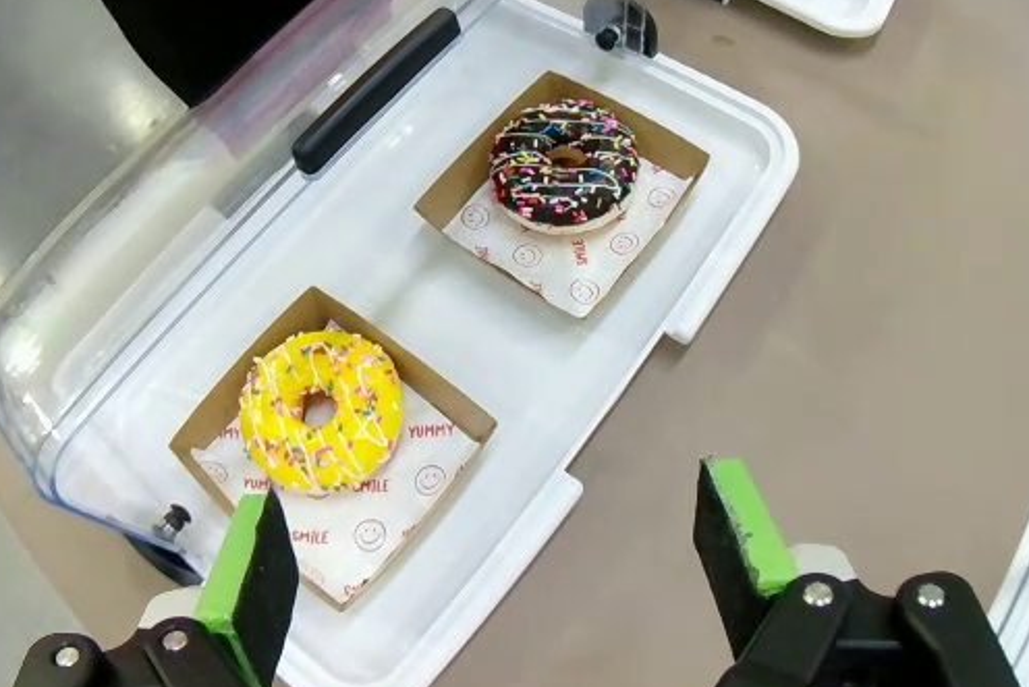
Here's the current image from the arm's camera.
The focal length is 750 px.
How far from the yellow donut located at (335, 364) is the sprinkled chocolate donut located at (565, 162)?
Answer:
approximately 18.3 cm
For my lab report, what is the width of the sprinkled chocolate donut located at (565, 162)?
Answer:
approximately 9.1 cm
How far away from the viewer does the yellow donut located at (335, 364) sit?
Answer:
approximately 40.9 cm
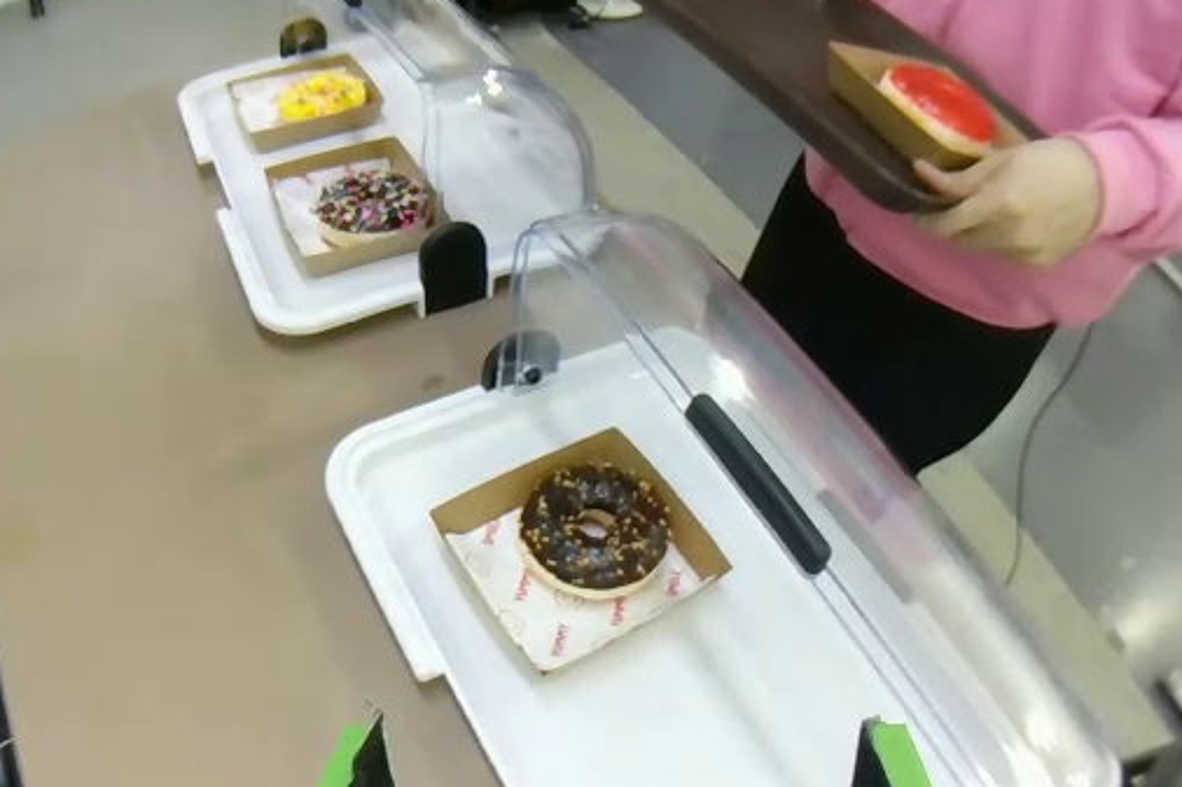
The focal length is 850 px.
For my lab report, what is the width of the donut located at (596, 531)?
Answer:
approximately 9.1 cm
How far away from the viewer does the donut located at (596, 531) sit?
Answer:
approximately 52.2 cm
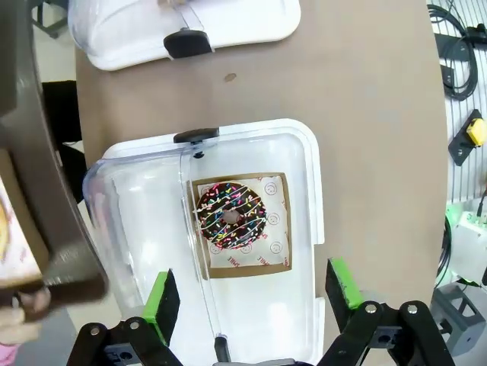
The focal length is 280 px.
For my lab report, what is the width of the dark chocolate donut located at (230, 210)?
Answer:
approximately 9.0 cm
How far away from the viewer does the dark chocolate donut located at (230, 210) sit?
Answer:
approximately 35.1 cm
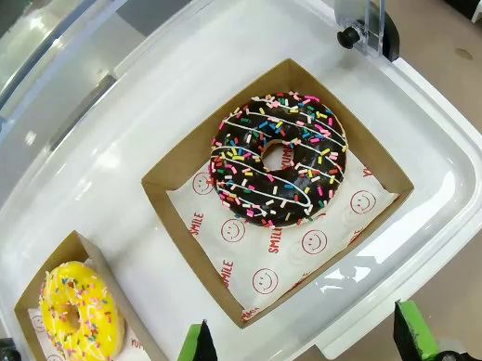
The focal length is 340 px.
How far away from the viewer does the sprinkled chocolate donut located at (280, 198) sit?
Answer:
approximately 20.4 cm
